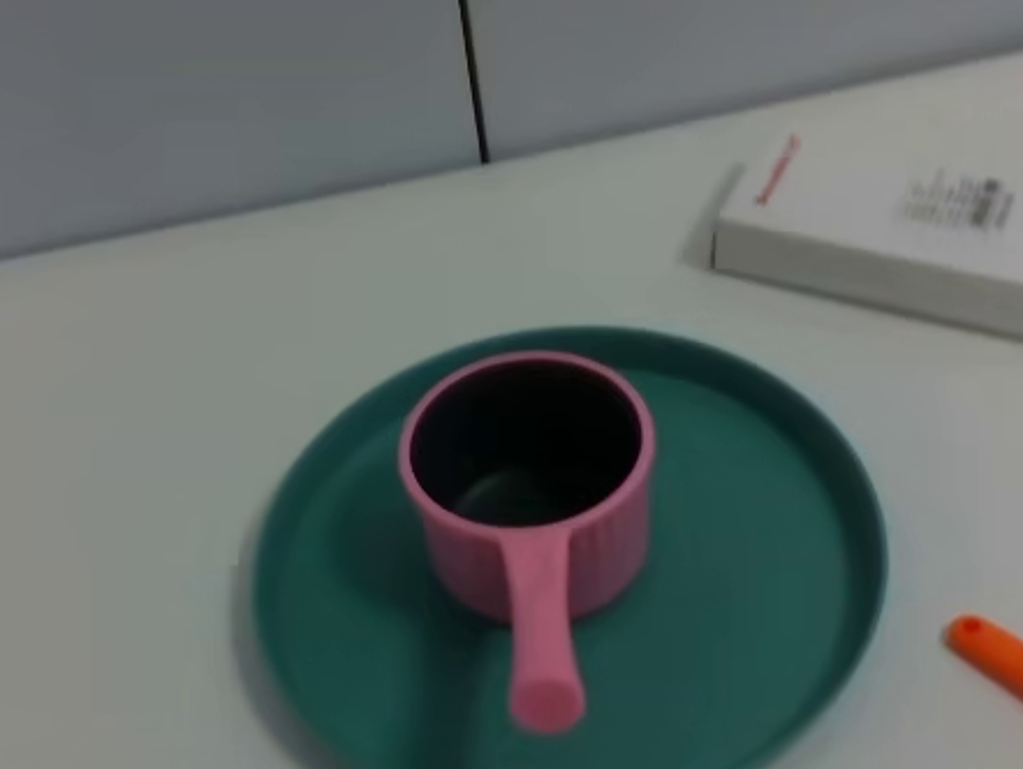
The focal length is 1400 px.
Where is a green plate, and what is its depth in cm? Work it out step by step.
Location: (744, 626)
Opposite edges: (255, 581), (885, 581)
Size in the image = 885 - 255 = 630 px
Actual size ≈ 22.5 cm
Distance = focal length × actual size / size in the image = 1400 × 22.5 / 630 = 50.0 cm
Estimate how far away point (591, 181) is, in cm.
68.1
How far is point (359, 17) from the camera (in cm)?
62.0
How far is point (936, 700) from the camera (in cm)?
47.3
